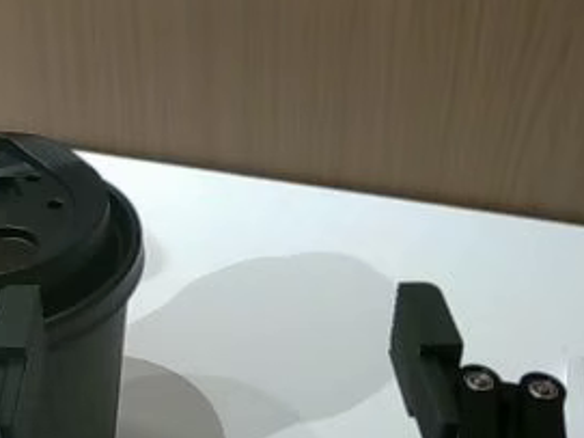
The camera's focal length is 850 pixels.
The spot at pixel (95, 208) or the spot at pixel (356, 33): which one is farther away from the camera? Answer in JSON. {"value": "spot at pixel (356, 33)"}
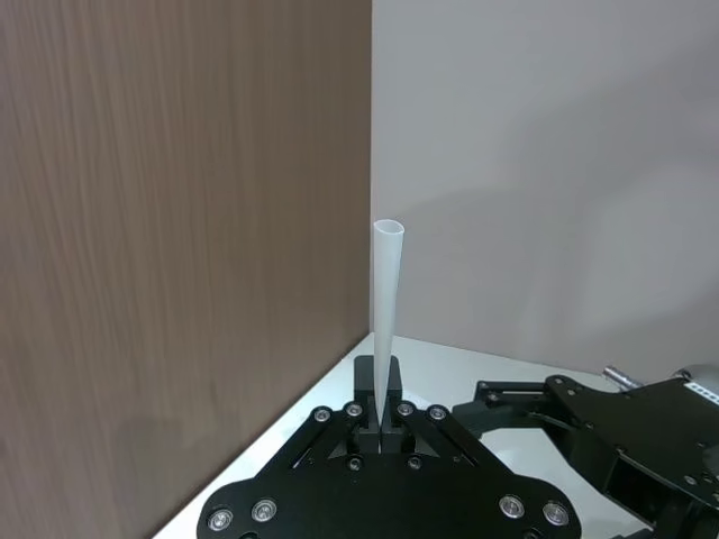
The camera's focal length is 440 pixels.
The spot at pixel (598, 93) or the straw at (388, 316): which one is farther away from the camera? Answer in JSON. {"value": "spot at pixel (598, 93)"}
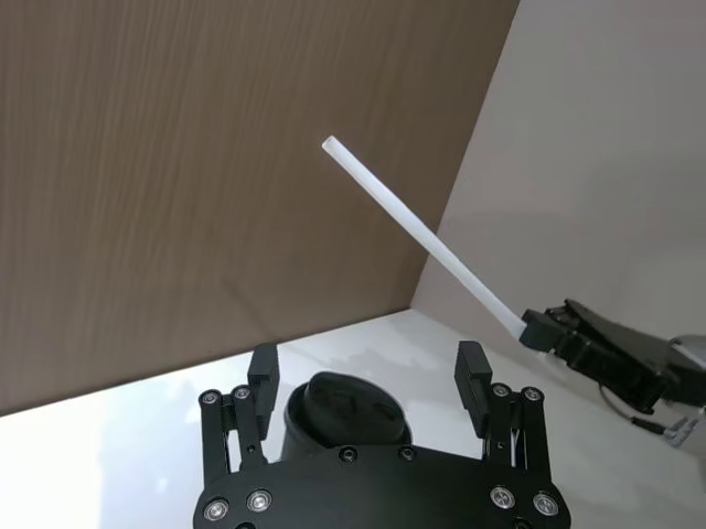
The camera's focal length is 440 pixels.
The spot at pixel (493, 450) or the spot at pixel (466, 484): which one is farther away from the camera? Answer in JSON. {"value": "spot at pixel (493, 450)"}
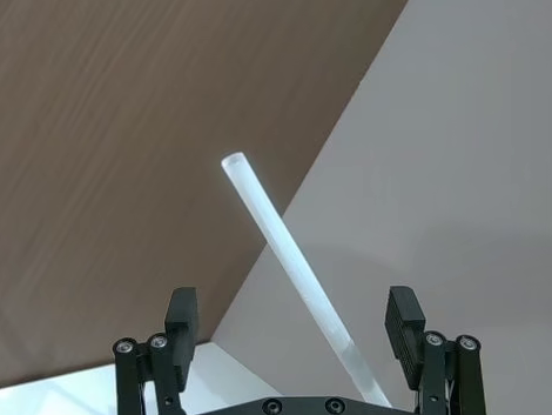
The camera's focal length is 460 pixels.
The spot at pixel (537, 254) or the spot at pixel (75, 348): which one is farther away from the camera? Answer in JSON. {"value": "spot at pixel (537, 254)"}
